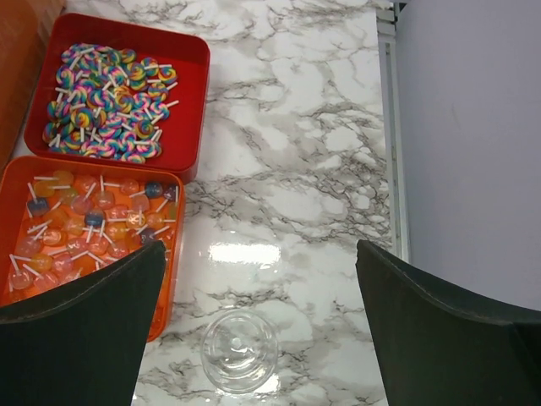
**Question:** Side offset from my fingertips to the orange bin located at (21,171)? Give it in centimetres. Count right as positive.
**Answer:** -27

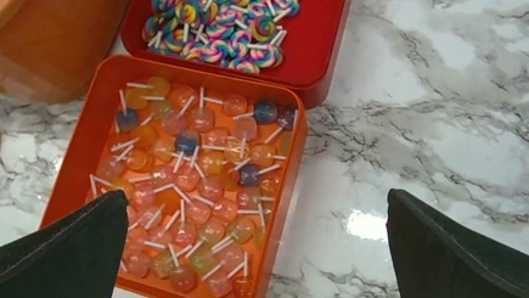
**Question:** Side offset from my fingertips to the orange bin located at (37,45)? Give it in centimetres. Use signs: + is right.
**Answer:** -17

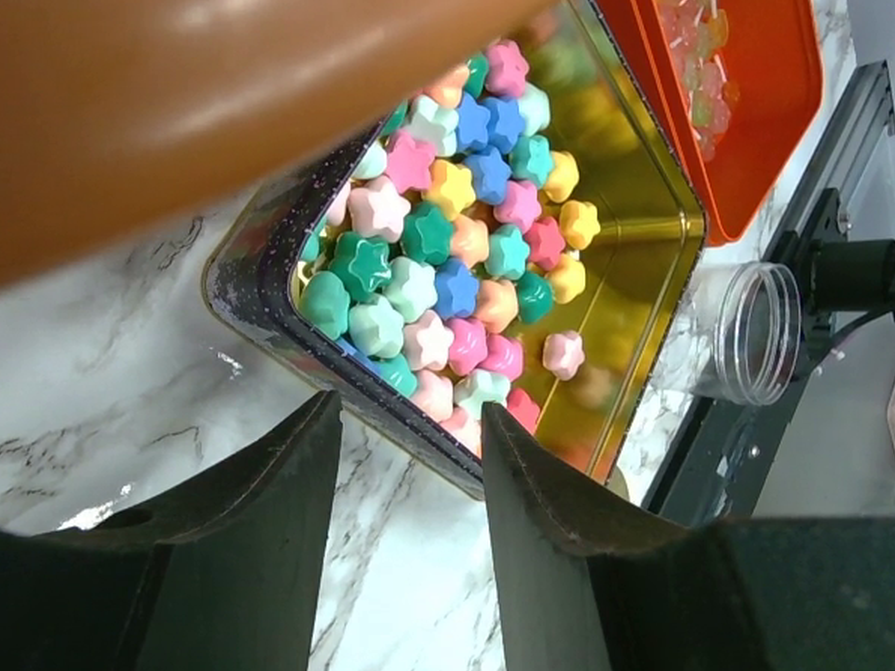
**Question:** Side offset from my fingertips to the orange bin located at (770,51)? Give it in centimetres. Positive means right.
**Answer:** +23

